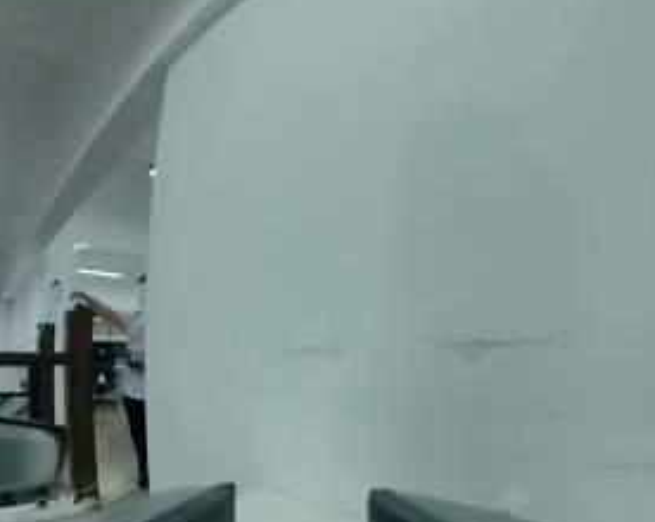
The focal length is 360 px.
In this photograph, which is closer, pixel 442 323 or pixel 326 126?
pixel 442 323

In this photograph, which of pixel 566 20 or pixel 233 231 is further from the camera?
pixel 233 231

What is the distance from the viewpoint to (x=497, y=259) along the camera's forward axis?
46.5cm

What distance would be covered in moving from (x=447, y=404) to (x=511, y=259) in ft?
0.709

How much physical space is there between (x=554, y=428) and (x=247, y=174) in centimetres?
77.5

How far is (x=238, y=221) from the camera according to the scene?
0.829 meters

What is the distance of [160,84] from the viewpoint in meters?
1.405

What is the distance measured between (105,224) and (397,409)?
15.800 ft

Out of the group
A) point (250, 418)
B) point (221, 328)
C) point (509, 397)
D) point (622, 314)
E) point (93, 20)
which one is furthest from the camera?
point (93, 20)

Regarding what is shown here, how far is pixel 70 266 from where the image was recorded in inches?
149.62

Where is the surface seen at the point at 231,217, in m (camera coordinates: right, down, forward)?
(-0.231, -0.109, 0.851)

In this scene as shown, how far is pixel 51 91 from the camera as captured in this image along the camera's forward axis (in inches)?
119.62

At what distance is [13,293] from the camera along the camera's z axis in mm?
4979

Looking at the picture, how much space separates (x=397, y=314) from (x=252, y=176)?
487 mm

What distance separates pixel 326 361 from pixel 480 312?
27.6 cm

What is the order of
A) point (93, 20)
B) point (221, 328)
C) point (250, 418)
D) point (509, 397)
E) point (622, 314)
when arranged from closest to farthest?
point (622, 314)
point (509, 397)
point (250, 418)
point (221, 328)
point (93, 20)

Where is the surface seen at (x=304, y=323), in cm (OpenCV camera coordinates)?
(-4.1, 11.6, 65.2)

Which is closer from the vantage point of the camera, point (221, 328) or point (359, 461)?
point (359, 461)

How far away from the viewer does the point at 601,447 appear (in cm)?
33.3

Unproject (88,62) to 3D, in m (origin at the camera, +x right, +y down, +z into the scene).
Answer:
(-1.823, -1.615, 2.349)

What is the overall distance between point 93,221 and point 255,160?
14.163 feet

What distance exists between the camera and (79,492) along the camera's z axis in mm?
1608

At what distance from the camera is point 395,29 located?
64.3cm
